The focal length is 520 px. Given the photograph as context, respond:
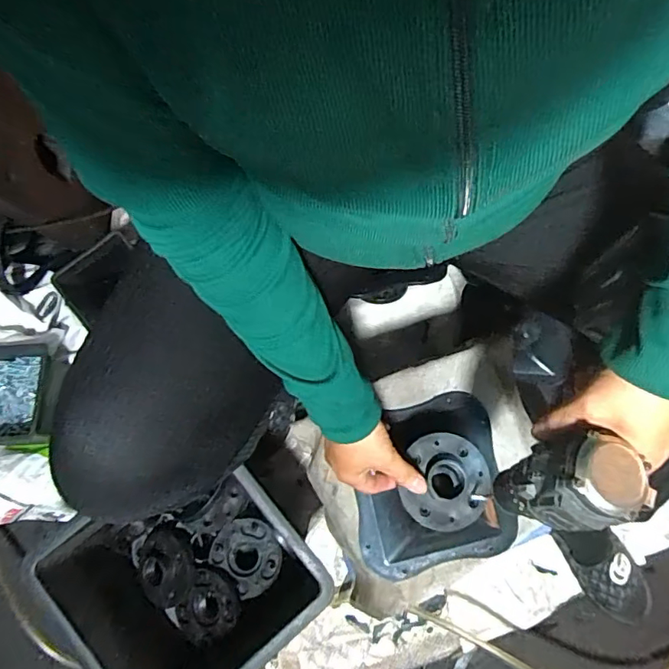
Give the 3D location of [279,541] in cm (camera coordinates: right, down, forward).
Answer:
(-7.4, 27.8, 72.0)

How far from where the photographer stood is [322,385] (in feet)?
1.50

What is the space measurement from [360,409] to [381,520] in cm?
18.9

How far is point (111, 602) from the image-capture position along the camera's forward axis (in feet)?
2.28

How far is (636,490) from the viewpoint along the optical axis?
329mm

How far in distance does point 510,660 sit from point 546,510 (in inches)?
23.22

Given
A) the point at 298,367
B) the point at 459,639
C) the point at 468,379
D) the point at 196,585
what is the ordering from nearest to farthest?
the point at 298,367 < the point at 468,379 < the point at 196,585 < the point at 459,639

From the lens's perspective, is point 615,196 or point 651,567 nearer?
point 615,196

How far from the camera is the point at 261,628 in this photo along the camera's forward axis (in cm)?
73.5

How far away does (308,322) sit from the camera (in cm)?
43.8

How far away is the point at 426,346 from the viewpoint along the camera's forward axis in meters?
0.89

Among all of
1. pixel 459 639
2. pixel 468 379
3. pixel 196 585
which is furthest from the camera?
pixel 459 639

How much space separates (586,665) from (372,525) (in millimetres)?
488

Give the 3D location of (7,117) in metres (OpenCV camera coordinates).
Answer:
(-0.435, -0.291, 0.690)

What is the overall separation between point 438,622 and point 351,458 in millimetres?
478

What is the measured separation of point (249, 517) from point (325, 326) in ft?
1.34

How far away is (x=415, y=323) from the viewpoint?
901 mm

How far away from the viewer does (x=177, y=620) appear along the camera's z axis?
0.73 metres

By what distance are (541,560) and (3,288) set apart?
3.011 feet

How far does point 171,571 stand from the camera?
71.4cm

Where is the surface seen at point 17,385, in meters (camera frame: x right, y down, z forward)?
(-0.437, 0.069, 0.734)

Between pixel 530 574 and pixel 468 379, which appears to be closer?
pixel 468 379

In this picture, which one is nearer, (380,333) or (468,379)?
(468,379)
